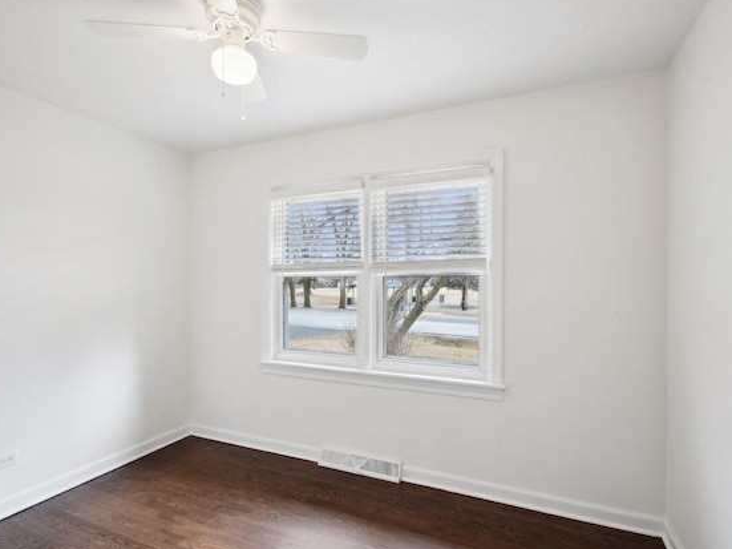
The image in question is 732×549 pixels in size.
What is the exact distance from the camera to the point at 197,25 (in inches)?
69.6

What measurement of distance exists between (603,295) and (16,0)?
3.09 metres

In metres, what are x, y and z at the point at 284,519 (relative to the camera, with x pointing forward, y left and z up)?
(2.24, 0.47, -1.42)

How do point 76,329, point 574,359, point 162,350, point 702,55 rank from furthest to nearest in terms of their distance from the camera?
point 162,350, point 76,329, point 574,359, point 702,55

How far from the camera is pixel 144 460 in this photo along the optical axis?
2.98 meters

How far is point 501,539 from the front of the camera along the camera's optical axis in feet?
6.71

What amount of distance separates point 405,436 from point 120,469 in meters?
2.11

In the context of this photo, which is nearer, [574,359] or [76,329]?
[574,359]

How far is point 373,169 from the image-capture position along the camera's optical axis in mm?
2784

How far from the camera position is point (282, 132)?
9.83ft

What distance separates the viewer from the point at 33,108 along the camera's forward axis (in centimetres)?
243

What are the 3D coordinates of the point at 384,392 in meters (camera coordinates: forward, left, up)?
(2.73, -0.13, -0.84)

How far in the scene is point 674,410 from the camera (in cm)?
195

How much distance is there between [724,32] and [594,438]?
6.48ft

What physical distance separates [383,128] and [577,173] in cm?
130

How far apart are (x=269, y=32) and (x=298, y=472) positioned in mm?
2683

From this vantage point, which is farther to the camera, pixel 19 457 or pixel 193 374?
pixel 193 374

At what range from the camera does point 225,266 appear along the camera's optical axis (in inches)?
132

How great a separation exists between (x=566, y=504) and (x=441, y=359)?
3.53 feet

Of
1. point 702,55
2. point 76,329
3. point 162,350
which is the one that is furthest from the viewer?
point 162,350

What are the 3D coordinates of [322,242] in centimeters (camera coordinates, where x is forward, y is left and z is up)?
(305, 35, 25)

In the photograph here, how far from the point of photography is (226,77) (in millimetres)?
1584

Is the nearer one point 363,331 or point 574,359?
point 574,359
